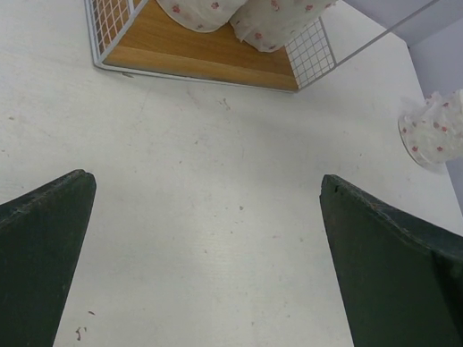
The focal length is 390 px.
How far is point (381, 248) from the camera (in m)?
0.094
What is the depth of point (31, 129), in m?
0.320
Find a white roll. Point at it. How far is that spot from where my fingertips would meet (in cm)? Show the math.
Where the fingertips would meet: at (205, 181), depth: about 14.9 cm
White roll: at (445, 130), depth: about 66.6 cm
Ahead = object depth - fingertip depth = 66.6 - 14.9 = 51.7 cm
Right of the fingertips: about 39.9 cm
Down from the fingertips: about -2.9 cm
Distance = sqrt(ahead^2 + right^2 + down^2) = sqrt(51.7^2 + 39.9^2 + (-2.9)^2) = 65.4 cm
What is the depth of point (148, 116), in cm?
39.7
